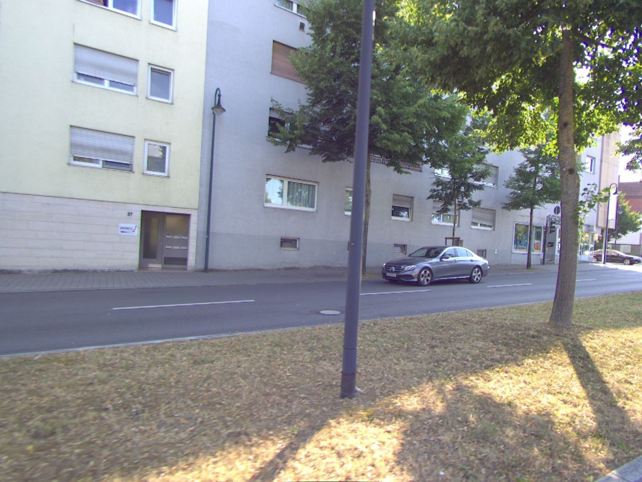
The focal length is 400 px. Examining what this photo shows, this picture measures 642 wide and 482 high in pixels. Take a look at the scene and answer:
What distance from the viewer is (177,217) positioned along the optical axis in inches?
654

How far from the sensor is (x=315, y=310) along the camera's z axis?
27.1 feet

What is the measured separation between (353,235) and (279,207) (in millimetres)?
14218

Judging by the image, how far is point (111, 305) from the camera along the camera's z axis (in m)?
8.31

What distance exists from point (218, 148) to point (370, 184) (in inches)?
312

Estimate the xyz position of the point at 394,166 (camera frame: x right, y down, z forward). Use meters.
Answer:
(3.43, -3.35, 18.37)

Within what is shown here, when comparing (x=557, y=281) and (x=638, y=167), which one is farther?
(x=638, y=167)

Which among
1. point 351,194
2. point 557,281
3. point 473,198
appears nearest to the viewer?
point 351,194

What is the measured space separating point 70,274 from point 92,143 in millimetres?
4419

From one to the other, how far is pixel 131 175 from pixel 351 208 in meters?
13.1

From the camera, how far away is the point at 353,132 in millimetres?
3523

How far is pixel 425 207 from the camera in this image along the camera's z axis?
73.8 ft

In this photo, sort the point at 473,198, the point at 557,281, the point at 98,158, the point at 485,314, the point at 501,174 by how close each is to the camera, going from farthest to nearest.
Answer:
1. the point at 501,174
2. the point at 473,198
3. the point at 98,158
4. the point at 485,314
5. the point at 557,281

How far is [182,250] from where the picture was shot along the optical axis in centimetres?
1669

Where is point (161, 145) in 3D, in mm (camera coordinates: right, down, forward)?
(-5952, -3453, 15075)

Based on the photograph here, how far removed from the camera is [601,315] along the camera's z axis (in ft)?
25.1

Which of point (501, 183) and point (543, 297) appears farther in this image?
point (501, 183)

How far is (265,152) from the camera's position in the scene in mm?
17070

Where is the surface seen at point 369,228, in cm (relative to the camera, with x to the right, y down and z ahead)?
(255, -60, 2036)

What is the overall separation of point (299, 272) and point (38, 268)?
8837 mm

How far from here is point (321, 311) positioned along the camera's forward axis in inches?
322

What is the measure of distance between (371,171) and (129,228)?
37.7 ft

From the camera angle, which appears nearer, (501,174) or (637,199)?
(501,174)
